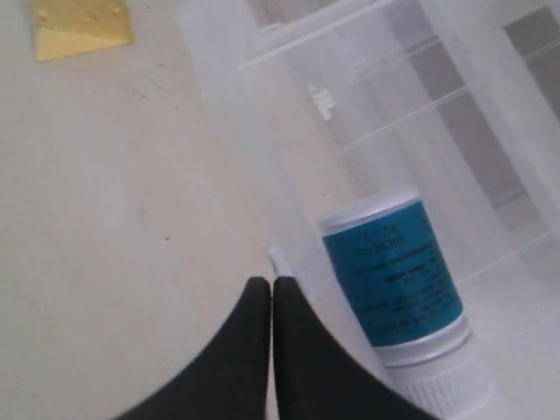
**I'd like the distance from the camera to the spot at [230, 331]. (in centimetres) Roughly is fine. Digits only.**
9

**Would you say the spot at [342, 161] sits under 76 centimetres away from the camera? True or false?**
True

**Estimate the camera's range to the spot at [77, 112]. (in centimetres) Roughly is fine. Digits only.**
33

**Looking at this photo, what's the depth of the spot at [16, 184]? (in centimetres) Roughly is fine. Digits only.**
31

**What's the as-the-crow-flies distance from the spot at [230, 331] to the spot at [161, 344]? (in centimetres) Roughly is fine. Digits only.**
24

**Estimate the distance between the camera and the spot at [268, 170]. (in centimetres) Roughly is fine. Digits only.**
34

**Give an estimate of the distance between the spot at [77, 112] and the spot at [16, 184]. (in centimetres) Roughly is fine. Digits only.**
7

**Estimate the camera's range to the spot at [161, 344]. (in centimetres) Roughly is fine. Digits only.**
30

